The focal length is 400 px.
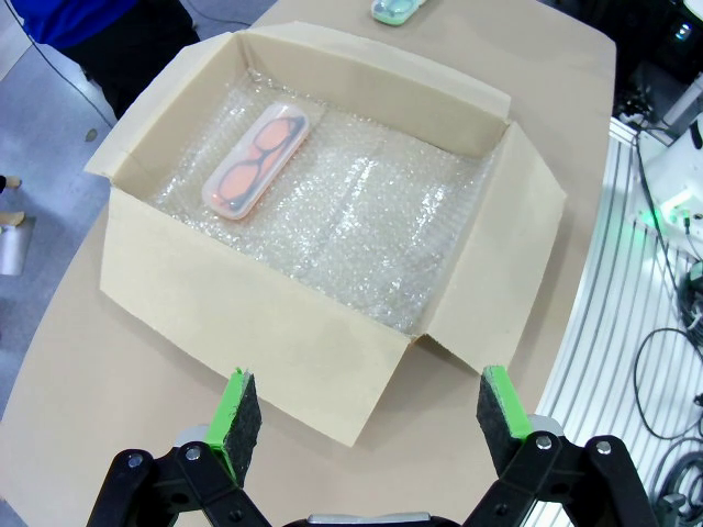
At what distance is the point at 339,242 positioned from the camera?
0.435 meters

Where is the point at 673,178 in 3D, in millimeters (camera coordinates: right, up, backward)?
(611, 173, -562)

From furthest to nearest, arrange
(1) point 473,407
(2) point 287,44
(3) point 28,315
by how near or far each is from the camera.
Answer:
(3) point 28,315 > (2) point 287,44 > (1) point 473,407

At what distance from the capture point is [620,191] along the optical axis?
25.64 inches

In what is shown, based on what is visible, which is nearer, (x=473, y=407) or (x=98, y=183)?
(x=473, y=407)

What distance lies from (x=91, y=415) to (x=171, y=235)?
251 millimetres

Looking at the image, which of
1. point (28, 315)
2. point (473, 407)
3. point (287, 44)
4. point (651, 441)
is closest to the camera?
point (473, 407)

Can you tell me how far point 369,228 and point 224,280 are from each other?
0.565 ft

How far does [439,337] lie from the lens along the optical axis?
30.9 centimetres

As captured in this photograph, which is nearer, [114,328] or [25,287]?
[114,328]

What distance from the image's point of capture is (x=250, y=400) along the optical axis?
0.420 ft

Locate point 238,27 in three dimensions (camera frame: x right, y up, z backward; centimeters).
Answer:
(-59.1, 127.3, -177.3)

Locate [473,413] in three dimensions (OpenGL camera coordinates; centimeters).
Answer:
(12.9, -15.1, -38.8)

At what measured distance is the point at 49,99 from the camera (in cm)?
172.4

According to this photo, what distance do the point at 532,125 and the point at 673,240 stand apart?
1.375ft

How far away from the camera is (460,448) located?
37.6 centimetres

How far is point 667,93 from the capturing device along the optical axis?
1724 millimetres

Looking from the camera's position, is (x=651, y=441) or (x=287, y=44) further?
(x=651, y=441)

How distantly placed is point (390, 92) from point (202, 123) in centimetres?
24.0

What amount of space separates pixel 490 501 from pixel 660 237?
778 mm

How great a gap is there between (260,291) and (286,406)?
11.5 cm

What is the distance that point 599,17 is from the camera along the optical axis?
1187 mm

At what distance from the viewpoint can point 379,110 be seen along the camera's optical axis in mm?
466
